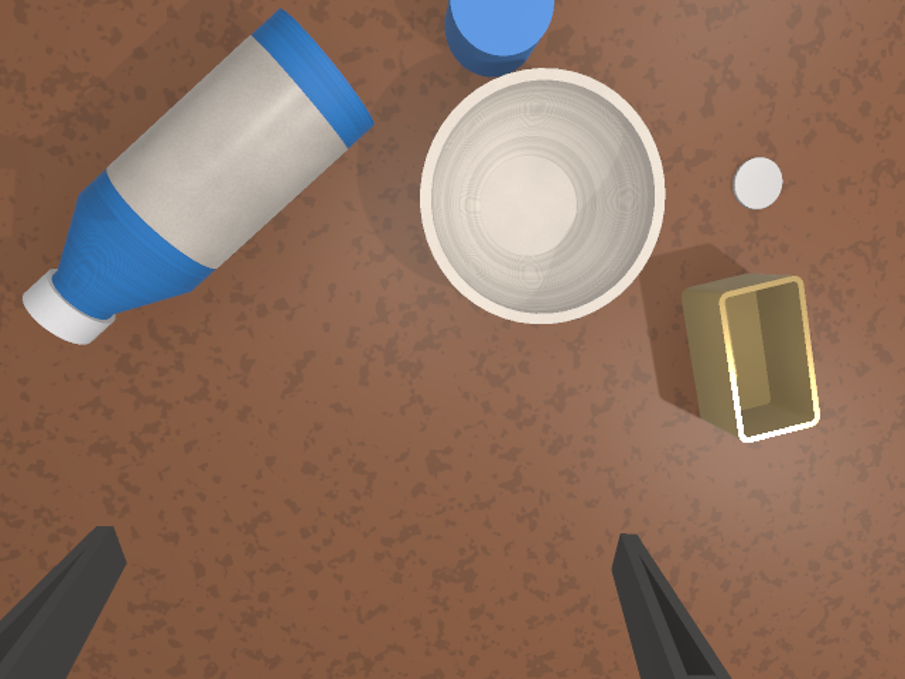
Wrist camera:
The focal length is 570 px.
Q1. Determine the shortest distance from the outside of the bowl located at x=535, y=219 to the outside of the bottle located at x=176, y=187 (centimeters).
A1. 2.5 cm

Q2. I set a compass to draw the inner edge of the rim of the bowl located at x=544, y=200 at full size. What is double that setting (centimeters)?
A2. 9.6 cm

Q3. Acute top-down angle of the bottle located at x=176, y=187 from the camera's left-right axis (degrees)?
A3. 41 deg

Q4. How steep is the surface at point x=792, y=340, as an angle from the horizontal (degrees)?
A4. 90 deg

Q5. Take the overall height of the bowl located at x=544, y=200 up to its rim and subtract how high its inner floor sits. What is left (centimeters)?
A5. 3.0 cm

